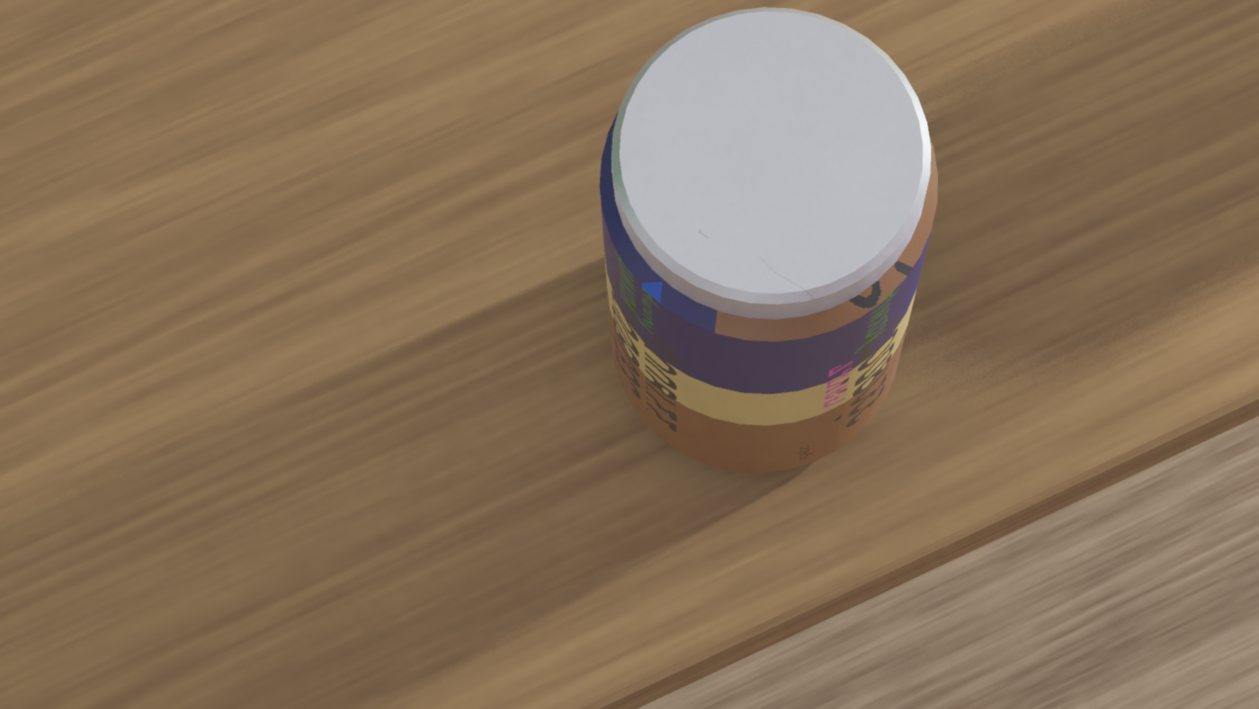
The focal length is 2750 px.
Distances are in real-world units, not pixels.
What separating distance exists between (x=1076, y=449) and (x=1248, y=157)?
105 millimetres

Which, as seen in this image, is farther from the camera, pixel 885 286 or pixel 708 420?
pixel 708 420

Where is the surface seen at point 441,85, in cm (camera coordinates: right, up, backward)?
(-5.6, 8.0, -82.3)

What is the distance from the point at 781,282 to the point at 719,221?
0.069 feet

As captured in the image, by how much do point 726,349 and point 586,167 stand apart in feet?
0.503

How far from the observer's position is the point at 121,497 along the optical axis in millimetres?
786

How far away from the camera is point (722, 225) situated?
653 mm

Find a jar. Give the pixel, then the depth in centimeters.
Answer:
(764, 236), 65.2 centimeters

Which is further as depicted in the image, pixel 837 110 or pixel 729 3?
pixel 729 3

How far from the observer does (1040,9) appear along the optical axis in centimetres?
82.8

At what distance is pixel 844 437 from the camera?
0.773 meters

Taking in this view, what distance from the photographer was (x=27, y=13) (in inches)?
32.79

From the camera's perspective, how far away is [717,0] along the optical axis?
2.724 ft

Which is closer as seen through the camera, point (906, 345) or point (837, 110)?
point (837, 110)

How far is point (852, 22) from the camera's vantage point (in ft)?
2.714

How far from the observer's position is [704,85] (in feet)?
2.179

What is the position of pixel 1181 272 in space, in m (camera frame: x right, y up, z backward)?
(0.161, 0.024, -0.801)

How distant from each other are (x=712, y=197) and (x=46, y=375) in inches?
9.47
